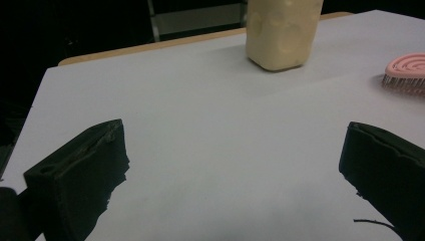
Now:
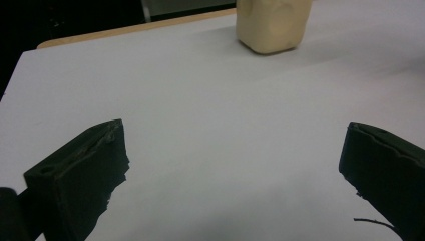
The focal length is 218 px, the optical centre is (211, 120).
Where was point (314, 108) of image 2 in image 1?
[323, 122]
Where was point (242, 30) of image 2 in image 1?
[251, 48]
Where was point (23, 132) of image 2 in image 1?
[49, 141]
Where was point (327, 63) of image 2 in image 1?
[334, 80]
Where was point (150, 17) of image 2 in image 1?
[159, 36]
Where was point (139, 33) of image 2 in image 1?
[154, 51]
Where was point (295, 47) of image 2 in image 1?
[302, 64]
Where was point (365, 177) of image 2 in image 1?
on the gripper
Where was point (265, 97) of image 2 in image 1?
[275, 111]
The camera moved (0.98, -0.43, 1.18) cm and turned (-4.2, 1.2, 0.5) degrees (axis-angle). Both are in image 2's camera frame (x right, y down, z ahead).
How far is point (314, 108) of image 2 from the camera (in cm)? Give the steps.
Same point in image 1: (323, 122)
Lens distortion: small
Corrected for the turn = (323, 122) rotated by (4.2, -1.2, -0.5) degrees = (317, 105)
Parallax in x = 317 − 314 = 3 px, too small to triangulate
Estimated depth ≈ 22.4 cm
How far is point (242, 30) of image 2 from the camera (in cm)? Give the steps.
Same point in image 1: (251, 48)
Lens distortion: small
Corrected for the turn = (251, 48) rotated by (4.2, -1.2, -0.5) degrees = (247, 30)
Parallax in x = 247 − 242 = 5 px, too small to triangulate
Estimated depth ≈ 32.1 cm
